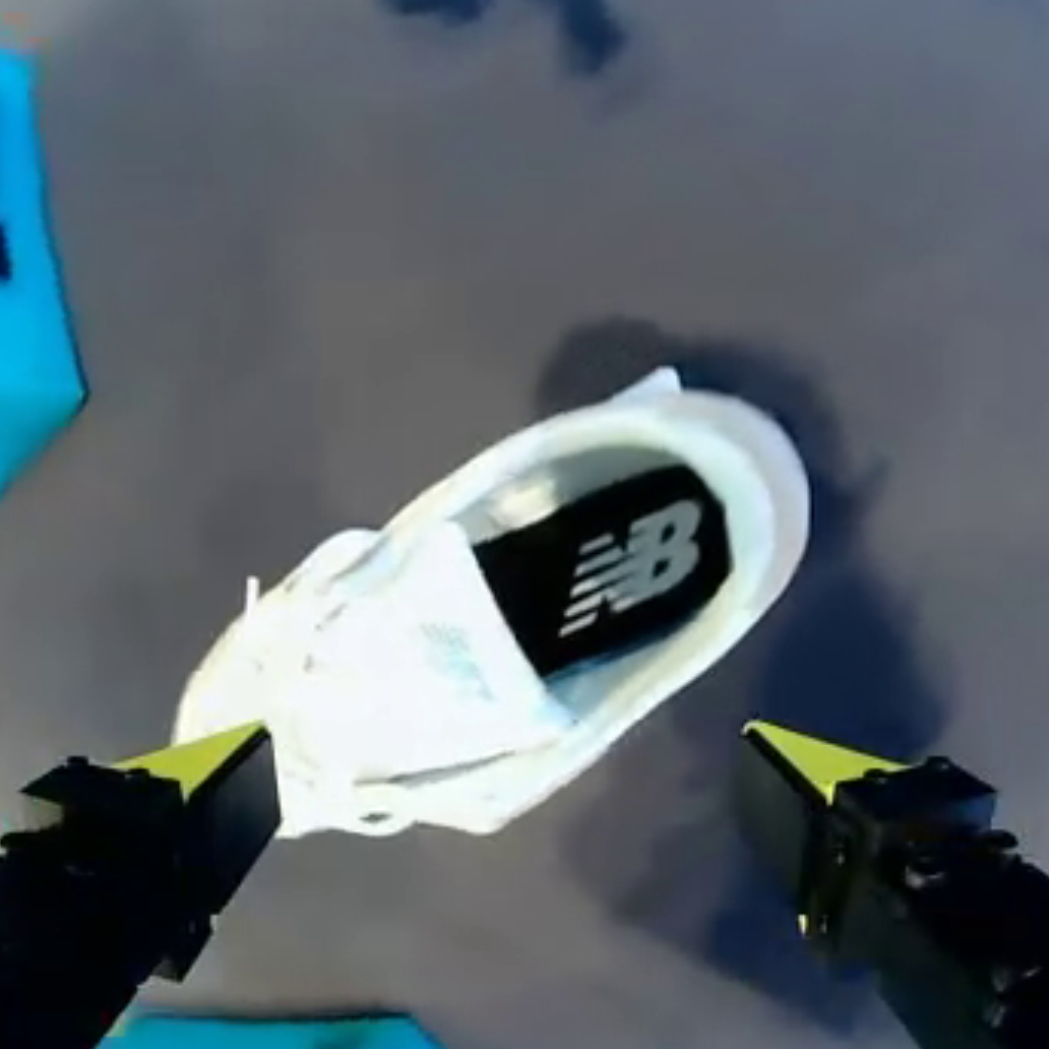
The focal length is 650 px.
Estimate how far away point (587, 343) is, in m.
0.26
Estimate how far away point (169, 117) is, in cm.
30.6
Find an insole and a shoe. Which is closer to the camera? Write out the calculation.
Insole: pixel (608, 574), depth ≈ 22.2 cm
Shoe: pixel (449, 660), depth ≈ 16.3 cm
Compare the depths: 16.3 < 22.2
Answer: shoe
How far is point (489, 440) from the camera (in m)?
0.27
